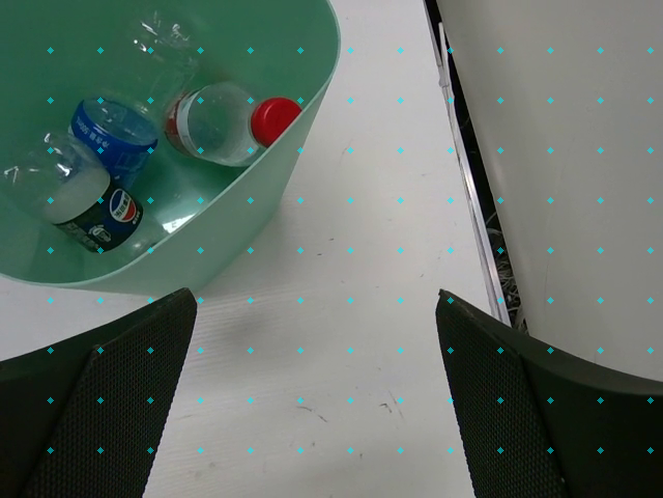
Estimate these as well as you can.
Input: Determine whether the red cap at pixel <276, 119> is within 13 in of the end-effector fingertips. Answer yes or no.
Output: yes
